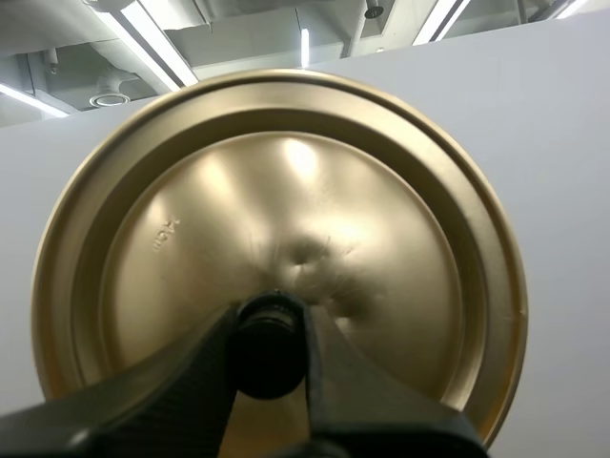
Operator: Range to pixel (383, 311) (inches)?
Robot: ~6.5 inches.
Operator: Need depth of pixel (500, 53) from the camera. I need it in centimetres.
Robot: ~38.3 centimetres.
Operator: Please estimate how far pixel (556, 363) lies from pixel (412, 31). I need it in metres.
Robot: ~3.366 metres.
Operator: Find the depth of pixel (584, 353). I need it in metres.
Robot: ~0.358 metres.
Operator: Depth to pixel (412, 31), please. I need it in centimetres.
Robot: ~313.3 centimetres.
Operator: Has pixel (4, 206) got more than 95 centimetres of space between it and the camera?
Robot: No.
